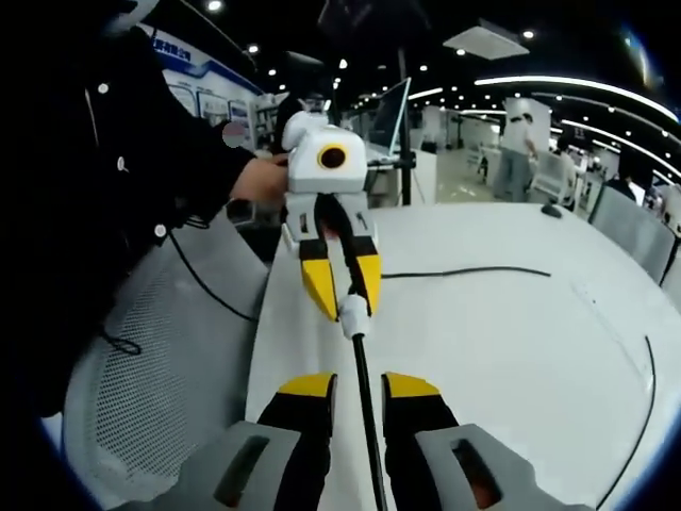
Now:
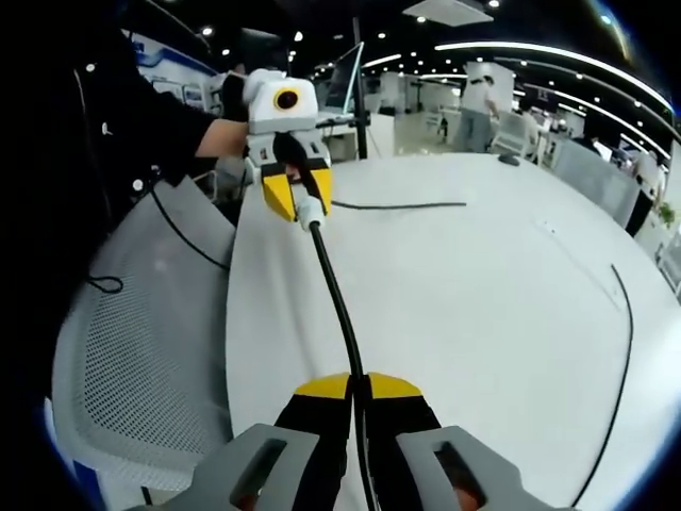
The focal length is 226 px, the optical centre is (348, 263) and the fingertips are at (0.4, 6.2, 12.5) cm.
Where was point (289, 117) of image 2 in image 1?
[335, 178]
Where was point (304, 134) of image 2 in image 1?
[350, 198]
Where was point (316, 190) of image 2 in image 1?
[362, 282]
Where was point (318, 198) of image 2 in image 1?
[363, 296]
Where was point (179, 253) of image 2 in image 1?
[202, 302]
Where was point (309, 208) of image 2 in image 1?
[353, 312]
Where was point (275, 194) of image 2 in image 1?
[315, 286]
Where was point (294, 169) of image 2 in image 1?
[335, 236]
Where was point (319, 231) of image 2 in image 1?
[362, 344]
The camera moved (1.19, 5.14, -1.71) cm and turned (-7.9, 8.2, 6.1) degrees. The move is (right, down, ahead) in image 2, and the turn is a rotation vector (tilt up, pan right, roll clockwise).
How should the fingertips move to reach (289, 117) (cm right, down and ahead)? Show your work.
Match in image 1: (335, 178)
Lens distortion: too large to triangulate
Depth by eye ≈ 20.2 cm
Right of the camera ≈ -6.3 cm
Down from the camera ≈ -15.9 cm
From the fingertips = (right, down, depth) - fingertips = (-6.3, -15.9, 20.2) - (0.4, 6.2, 12.5) = (-6.7, -22.1, 7.7) cm
Is that point where the fingertips would close? no
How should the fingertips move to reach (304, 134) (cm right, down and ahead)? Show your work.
Match in image 1: (350, 198)
Lens distortion: too large to triangulate
Depth by eye ≈ 22.3 cm
Right of the camera ≈ -4.9 cm
Down from the camera ≈ -14.7 cm
From the fingertips = (right, down, depth) - fingertips = (-4.9, -14.7, 22.3) - (0.4, 6.2, 12.5) = (-5.3, -20.9, 9.8) cm
Is that point where the fingertips would close? no
